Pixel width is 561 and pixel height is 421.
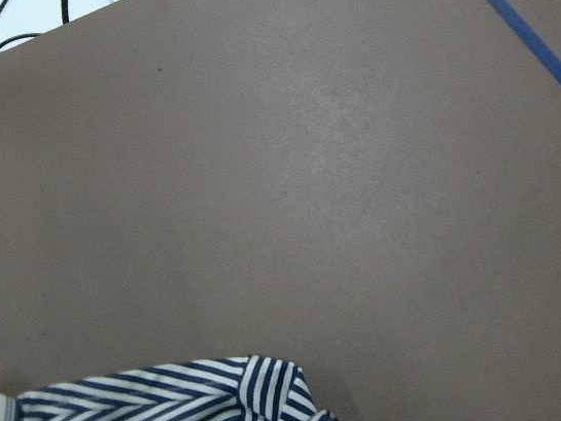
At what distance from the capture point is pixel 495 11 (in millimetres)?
298

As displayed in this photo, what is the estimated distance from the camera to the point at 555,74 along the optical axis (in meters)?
0.274

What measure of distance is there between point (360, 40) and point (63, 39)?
0.696 feet

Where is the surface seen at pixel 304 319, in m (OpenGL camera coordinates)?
(0.012, -0.055, -0.241)

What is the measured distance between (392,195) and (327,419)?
0.128 meters

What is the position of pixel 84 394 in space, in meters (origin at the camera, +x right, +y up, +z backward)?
(-0.098, -0.092, -0.239)

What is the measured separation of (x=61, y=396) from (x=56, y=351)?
24mm

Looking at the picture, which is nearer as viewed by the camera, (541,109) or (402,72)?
(541,109)

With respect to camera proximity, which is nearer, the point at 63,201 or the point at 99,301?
the point at 99,301

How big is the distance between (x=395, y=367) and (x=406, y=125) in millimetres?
136

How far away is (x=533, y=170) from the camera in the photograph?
254 millimetres

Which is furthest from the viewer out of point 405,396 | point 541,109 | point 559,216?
point 541,109

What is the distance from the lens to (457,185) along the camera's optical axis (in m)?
0.257

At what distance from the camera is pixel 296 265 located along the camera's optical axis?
0.252m

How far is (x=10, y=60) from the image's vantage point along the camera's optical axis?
13.50 inches

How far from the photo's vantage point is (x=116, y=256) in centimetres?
27.0

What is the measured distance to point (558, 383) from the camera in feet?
0.698

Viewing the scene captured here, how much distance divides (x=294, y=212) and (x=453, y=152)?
9.5cm

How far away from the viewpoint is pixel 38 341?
0.257m

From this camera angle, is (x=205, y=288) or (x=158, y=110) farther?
(x=158, y=110)

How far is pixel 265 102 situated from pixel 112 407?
19.0cm

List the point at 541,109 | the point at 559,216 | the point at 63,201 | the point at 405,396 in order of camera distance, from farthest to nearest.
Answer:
the point at 63,201 → the point at 541,109 → the point at 559,216 → the point at 405,396

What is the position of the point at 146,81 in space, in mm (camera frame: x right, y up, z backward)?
(-89, 86, -318)
